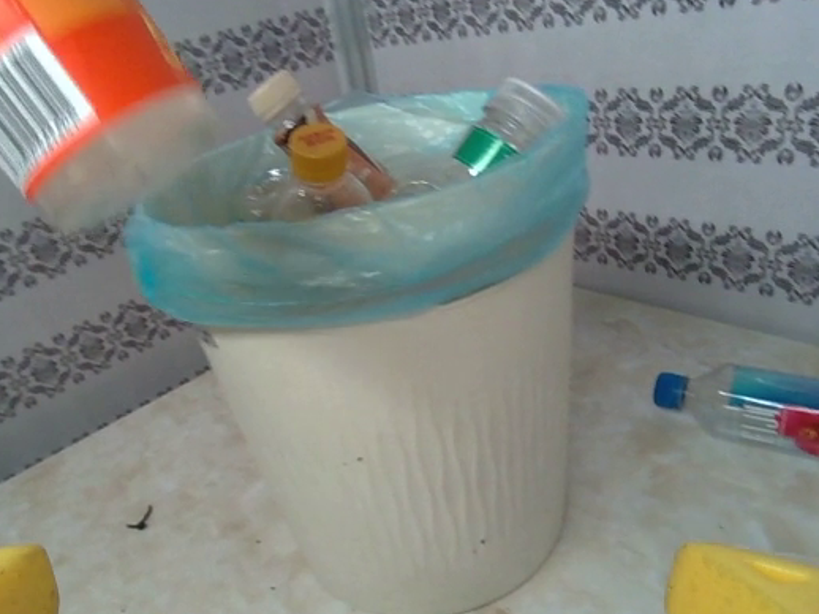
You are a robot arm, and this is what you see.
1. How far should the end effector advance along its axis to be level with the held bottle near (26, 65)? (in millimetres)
92 millimetres
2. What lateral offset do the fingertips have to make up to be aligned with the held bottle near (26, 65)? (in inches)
3.1 inches left
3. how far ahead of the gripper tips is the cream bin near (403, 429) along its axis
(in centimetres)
20.8 centimetres
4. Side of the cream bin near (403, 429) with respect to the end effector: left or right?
Right
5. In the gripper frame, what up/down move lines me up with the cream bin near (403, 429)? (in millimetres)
113 millimetres down
